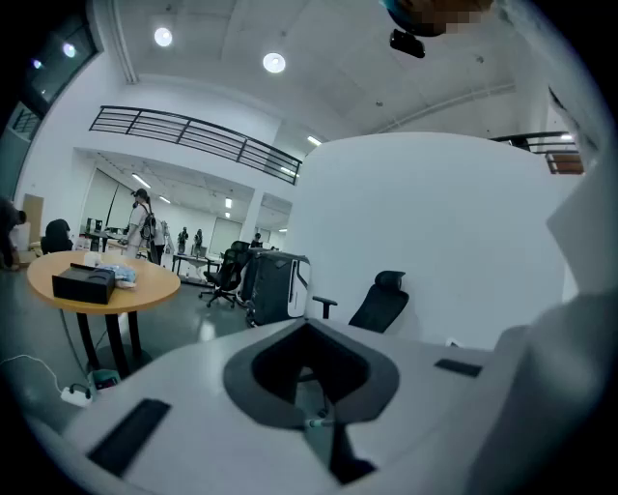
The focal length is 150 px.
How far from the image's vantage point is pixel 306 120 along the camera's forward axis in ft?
11.35

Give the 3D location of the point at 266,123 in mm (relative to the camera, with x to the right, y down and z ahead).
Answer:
(-1179, -3402, 3162)

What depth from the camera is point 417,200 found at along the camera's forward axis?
114.1 cm

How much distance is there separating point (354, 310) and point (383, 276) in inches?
19.64

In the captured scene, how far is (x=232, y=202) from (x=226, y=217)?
1.47 m

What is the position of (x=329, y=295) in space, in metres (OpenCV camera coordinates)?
(0.252, 0.587, 1.752)

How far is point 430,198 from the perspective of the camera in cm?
104.6

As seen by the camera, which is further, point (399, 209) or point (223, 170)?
point (223, 170)

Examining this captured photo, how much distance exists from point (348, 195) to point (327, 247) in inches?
30.94

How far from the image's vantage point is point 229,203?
160.41 inches

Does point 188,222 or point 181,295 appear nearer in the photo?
point 181,295

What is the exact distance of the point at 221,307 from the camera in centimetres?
204.0

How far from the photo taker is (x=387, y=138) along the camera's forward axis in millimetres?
1533

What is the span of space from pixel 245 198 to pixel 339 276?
11.306 feet

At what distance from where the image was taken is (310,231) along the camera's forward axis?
2.48m

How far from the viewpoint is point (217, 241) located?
5.21 metres

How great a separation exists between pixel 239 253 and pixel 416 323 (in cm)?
233.7

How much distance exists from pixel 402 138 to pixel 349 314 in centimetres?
216.9

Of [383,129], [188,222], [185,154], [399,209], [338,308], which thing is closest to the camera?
[399,209]

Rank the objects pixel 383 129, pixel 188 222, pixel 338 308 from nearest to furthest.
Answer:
1. pixel 338 308
2. pixel 383 129
3. pixel 188 222

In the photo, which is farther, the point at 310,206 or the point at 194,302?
the point at 310,206

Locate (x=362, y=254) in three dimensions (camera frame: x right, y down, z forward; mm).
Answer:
(577, 71, 1527)

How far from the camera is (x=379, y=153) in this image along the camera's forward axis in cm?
160.4
